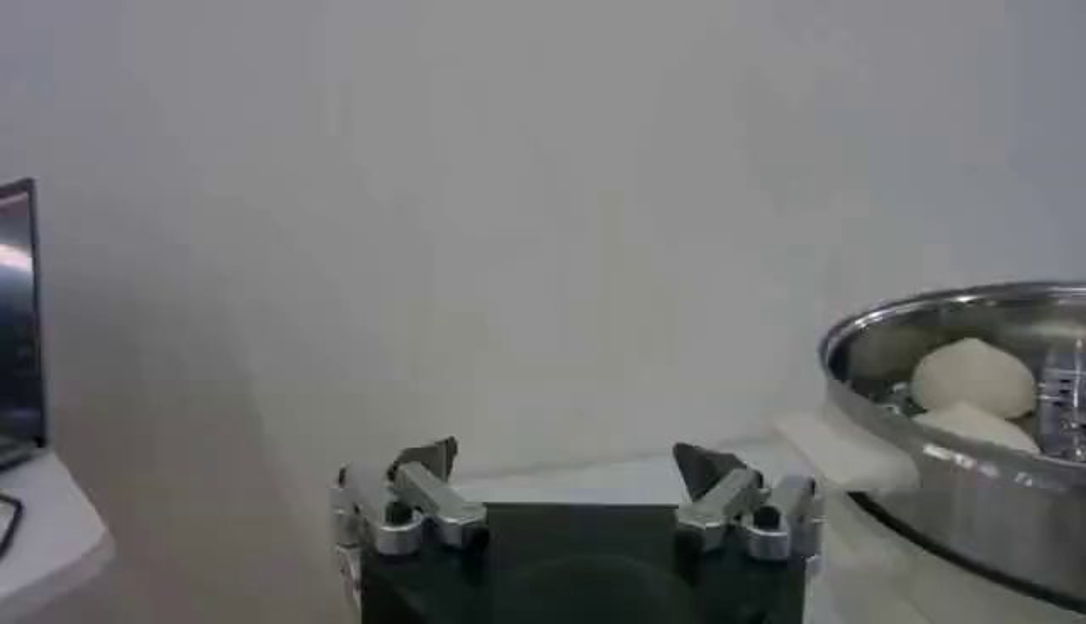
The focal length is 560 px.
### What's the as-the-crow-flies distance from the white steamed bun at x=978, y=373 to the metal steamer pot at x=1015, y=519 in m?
~0.179 meters

